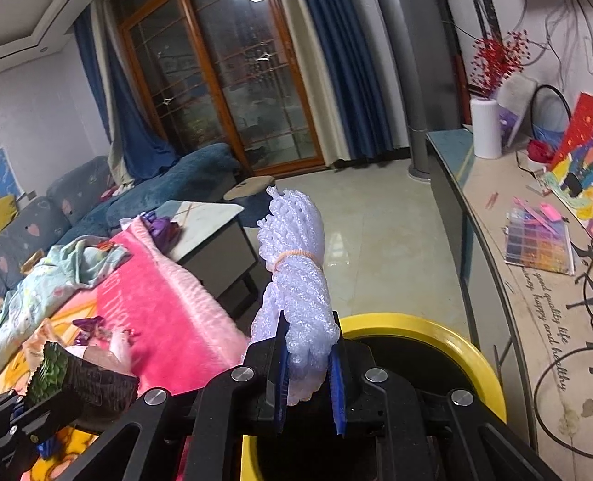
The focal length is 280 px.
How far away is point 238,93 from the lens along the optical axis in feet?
7.53

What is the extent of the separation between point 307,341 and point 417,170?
6.082 feet

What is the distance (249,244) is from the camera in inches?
43.76

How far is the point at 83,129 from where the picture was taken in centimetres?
258.5

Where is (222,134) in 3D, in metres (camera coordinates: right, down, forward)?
(-0.718, -1.020, 2.521)

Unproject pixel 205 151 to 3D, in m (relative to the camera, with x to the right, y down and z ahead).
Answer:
(-0.765, -0.752, 2.207)

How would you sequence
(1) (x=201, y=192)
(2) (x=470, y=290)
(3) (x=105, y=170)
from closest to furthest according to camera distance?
(2) (x=470, y=290) → (1) (x=201, y=192) → (3) (x=105, y=170)

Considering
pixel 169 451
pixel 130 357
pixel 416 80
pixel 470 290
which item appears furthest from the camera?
pixel 416 80

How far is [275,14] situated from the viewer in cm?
172.6

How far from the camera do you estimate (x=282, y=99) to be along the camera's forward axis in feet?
7.36

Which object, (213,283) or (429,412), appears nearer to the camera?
(429,412)

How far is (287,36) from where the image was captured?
5.997ft

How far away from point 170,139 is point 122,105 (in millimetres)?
681

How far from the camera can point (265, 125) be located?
2439mm

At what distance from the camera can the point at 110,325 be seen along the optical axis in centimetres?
39.1

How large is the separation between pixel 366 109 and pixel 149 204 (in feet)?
5.32

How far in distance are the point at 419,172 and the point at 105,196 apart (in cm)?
284.8

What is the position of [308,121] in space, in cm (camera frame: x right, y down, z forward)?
(9.5, -100.3, 223.6)

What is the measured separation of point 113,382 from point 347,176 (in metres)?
2.07

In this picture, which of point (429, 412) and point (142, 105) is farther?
point (142, 105)

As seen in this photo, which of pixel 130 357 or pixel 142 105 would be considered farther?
pixel 142 105

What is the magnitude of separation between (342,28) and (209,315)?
76.31 inches

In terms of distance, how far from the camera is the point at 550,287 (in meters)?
0.32
